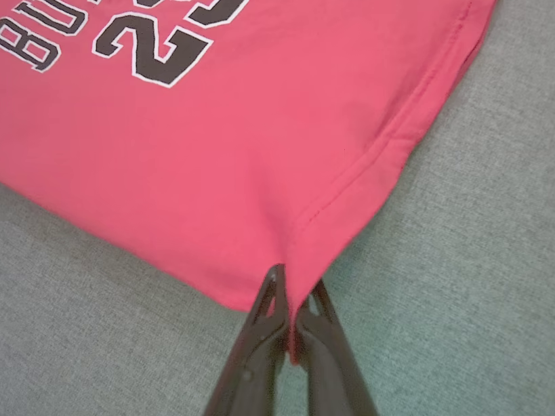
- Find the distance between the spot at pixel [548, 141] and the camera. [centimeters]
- Looks like 16.5 centimeters.
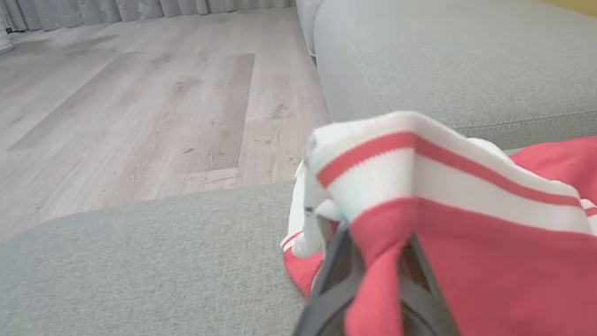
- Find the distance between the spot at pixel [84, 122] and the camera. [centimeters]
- Looks like 162.1 centimeters.
